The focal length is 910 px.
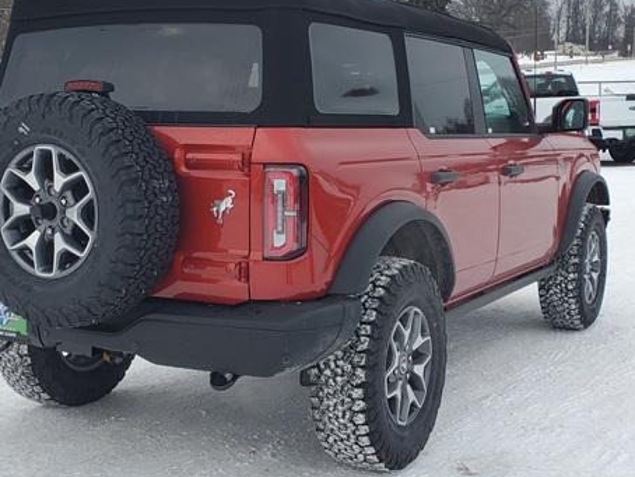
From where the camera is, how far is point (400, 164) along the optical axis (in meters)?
3.91

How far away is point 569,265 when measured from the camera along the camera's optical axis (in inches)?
237

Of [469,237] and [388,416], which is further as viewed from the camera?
[469,237]

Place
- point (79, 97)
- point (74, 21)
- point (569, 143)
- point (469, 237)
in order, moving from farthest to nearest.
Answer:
point (569, 143) > point (469, 237) > point (74, 21) > point (79, 97)

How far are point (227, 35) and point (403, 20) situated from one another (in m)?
1.08

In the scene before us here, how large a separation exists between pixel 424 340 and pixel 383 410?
0.44 m

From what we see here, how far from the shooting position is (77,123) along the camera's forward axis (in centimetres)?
315

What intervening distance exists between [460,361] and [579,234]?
130 cm

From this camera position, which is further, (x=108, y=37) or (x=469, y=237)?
(x=469, y=237)

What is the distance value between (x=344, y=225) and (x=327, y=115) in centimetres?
44

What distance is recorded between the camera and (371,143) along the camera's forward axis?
3755 millimetres

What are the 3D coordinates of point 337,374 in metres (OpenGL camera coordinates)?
(0.08, -0.53, -3.58)

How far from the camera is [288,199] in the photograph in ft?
10.7

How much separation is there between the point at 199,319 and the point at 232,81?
36.4 inches

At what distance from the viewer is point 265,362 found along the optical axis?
10.6 feet

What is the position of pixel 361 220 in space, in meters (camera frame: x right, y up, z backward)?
(0.18, 0.07, -3.63)

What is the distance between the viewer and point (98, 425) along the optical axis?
4.32m

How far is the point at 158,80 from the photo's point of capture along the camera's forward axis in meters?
3.61

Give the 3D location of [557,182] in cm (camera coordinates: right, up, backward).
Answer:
(151, 35, -576)

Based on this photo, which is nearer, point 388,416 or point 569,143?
point 388,416

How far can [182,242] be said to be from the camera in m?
3.41

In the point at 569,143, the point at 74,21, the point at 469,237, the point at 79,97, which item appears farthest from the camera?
the point at 569,143

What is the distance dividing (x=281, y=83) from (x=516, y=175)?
2.13 metres
